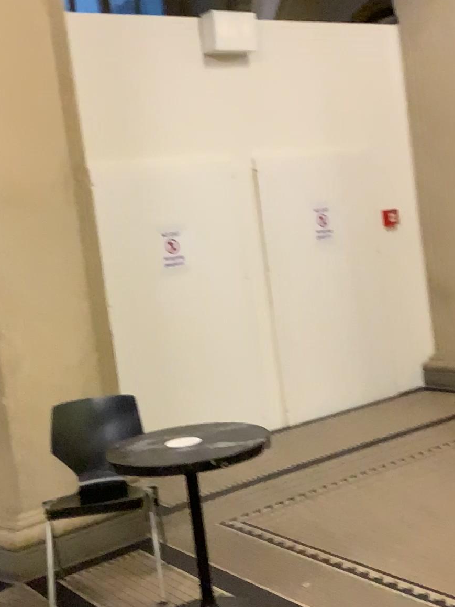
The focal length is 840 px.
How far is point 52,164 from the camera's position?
166 inches

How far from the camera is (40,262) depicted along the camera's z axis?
416 cm

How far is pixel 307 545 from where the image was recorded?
397cm

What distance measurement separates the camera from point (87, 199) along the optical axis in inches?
177

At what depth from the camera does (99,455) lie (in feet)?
12.8

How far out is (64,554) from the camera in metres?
4.11

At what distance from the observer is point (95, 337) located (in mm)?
4379

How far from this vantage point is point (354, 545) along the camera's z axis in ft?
12.8

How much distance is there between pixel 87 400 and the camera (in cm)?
413
